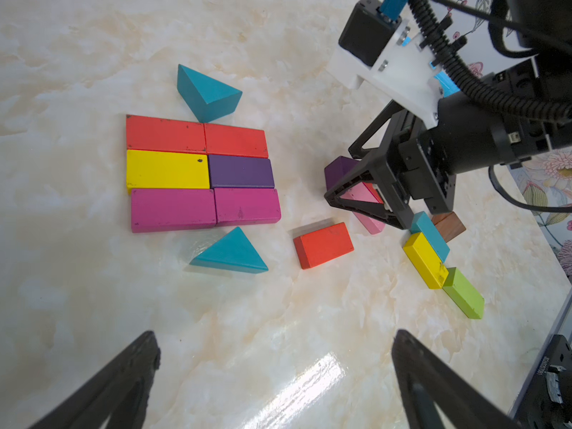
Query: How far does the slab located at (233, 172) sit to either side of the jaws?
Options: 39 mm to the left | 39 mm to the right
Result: 39 mm to the left
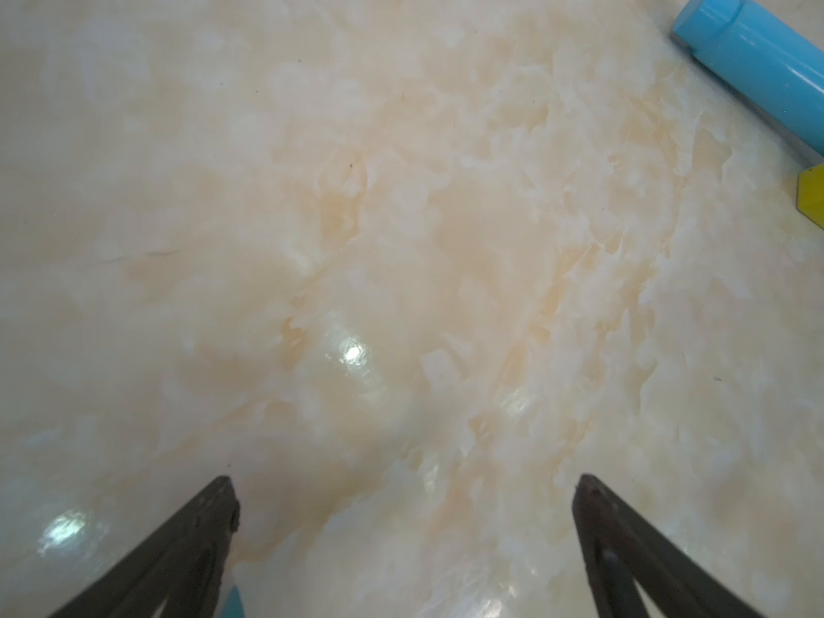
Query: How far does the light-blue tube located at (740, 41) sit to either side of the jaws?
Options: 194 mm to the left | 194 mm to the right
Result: 194 mm to the right
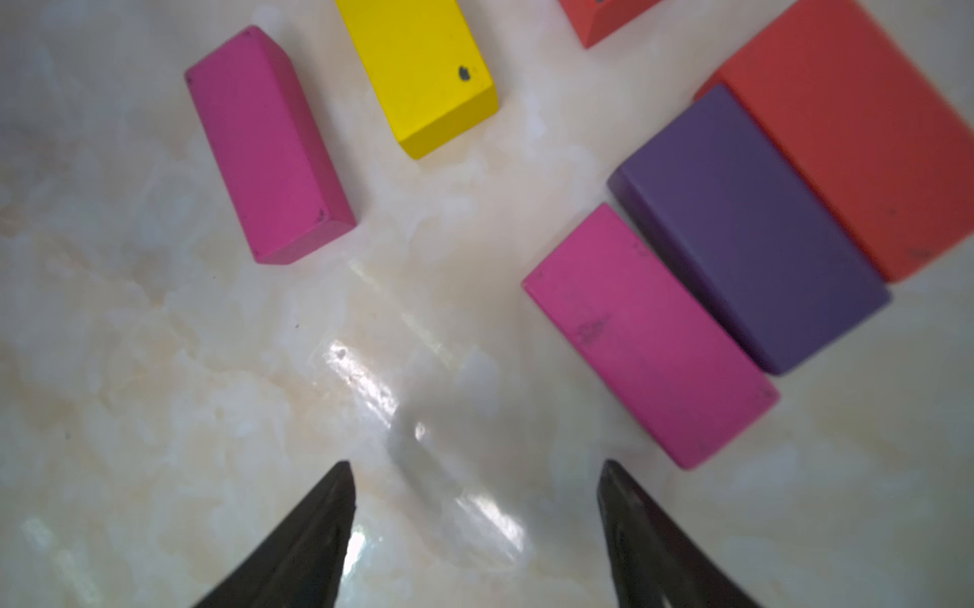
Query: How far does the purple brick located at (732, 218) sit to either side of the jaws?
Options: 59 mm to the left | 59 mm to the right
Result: 59 mm to the right
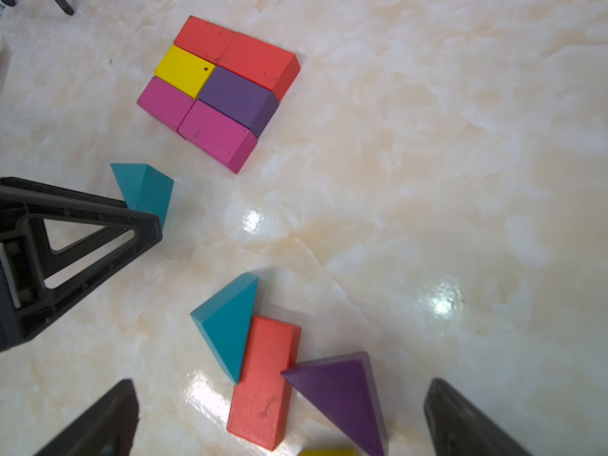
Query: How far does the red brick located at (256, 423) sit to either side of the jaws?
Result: 14 mm to the left
